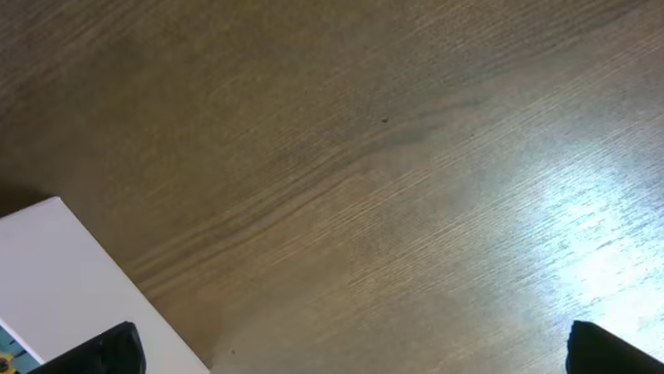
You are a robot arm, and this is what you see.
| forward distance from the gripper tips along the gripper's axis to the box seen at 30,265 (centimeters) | 15 |
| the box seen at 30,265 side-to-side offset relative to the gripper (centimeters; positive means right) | -20 |
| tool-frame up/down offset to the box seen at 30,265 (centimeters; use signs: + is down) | 8 |
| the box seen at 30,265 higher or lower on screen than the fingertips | higher |
